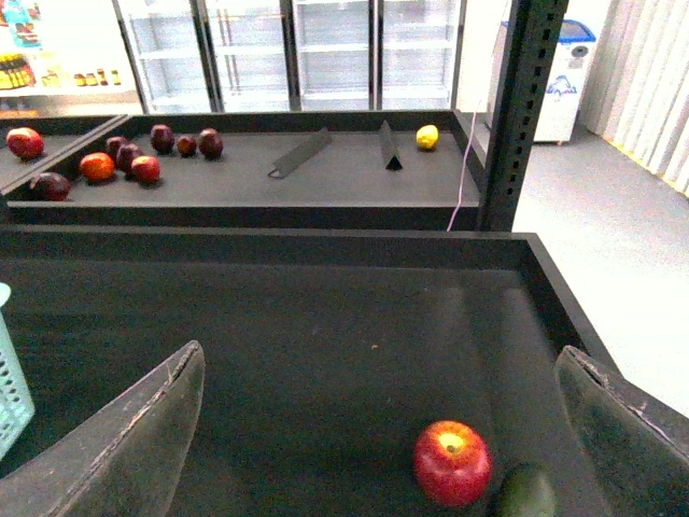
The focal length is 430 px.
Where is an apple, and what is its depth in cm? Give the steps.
Pixel: (452, 462)
Edges: (413, 463), (491, 463)
Span in the image = 491 - 413 = 78 px
Actual span ≈ 7.9 cm
Depth = focal length × actual span / span in the image = 430 × 7.9 / 78 = 43.6 cm
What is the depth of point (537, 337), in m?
0.667
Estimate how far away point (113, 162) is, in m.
1.294
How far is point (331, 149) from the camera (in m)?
1.389
